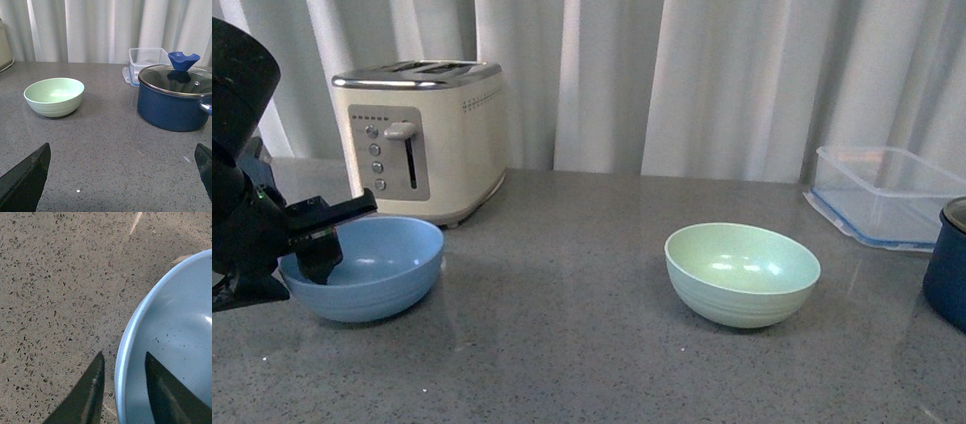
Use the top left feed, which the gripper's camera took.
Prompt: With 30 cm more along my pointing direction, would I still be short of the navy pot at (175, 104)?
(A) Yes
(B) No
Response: (B) No

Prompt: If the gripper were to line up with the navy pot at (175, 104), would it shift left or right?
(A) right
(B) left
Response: (A) right

